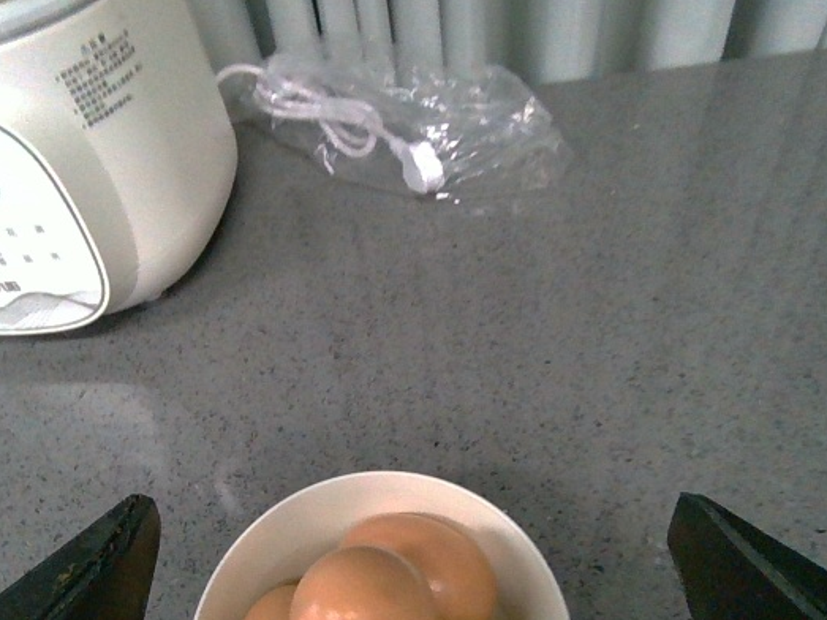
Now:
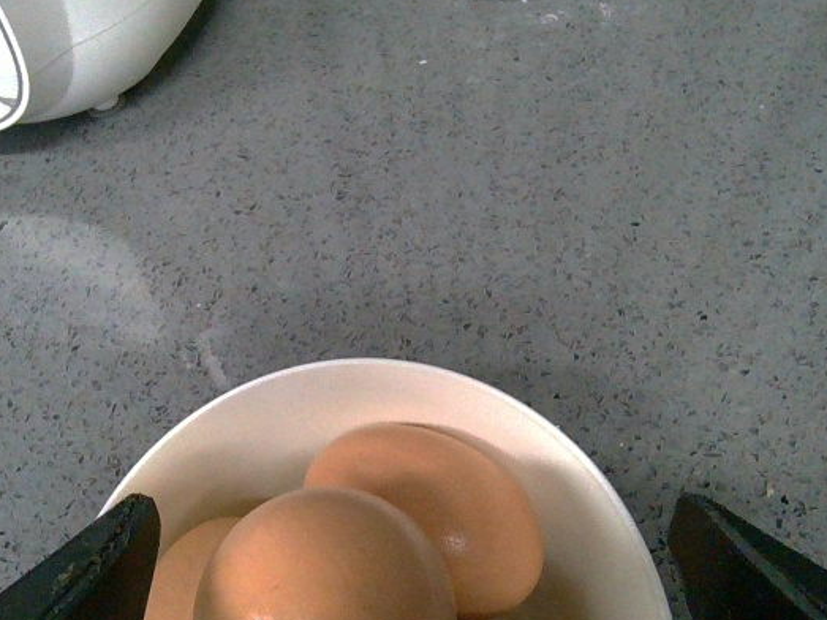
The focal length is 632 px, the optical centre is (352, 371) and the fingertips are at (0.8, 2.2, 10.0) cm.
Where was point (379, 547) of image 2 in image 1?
[395, 573]
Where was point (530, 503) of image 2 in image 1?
[486, 558]
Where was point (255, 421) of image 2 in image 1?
[298, 520]
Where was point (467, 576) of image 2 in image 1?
[447, 606]
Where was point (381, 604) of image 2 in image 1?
[398, 605]
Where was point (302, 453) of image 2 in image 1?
[329, 540]
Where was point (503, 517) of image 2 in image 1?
[468, 567]
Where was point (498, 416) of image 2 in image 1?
[462, 504]
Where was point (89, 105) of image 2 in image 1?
[143, 299]
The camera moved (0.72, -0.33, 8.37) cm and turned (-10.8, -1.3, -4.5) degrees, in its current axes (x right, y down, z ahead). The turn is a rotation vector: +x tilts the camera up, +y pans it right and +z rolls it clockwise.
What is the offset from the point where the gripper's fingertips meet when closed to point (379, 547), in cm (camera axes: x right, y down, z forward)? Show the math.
In image 1: (395, 573)
Lens distortion: small
With the camera's turn undone = (395, 573) rotated by (10.8, 1.3, 4.5) degrees = (397, 451)
Shift in y = 451 − 547 = -96 px
Pixels from centre = 451 − 371 = 80 px
Depth = (focal length × move down − pixels from centre × move ahead) ÷ shift = (632 × (-0.33) − 80 × 8.37) ÷ (-96) = (-208.56 − 669.6) ÷ (-96) = -878.16 ÷ (-96) = 9.1 cm
Right of the camera = (x − centre x) × depth ÷ focal length = (379 − 352) × 9.1 ÷ 632 = 0.4 cm
Down from the camera = (y − centre y) × depth ÷ focal length = (547 − 371) × 9.1 ÷ 632 = 2.5 cm
From the fingertips = (right, down, depth) − fingertips = (0.4, 2.5, 9.1) − (0.8, 2.2, 10.0) = (-0.4, 0.3, -0.9) cm
Would the fingertips close on that exact spot? yes
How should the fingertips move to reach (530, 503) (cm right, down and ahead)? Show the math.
In image 1: (486, 558)
Lens distortion: small
With the camera's turn undone = (486, 558) rotated by (10.8, 1.3, 4.5) degrees = (486, 445)
Shift in y = 445 − 503 = -58 px
Pixels from centre = 445 − 371 = 74 px
Depth = (focal length × move down − pixels from centre × move ahead) ÷ shift = (632 × (-0.33) − 74 × 8.37) ÷ (-58) = (-208.56 − 619.38) ÷ (-58) = -827.94 ÷ (-58) = 14.3 cm
Right of the camera = (x − centre x) × depth ÷ focal length = (530 − 352) × 14.3 ÷ 632 = 4.0 cm
Down from the camera = (y − centre y) × depth ÷ focal length = (503 − 371) × 14.3 ÷ 632 = 3.0 cm
From the fingertips = (right, down, depth) − fingertips = (4.0, 3.0, 14.3) − (0.8, 2.2, 10.0) = (3.2, 0.8, 4.3) cm
Would the fingertips close on that exact spot? no
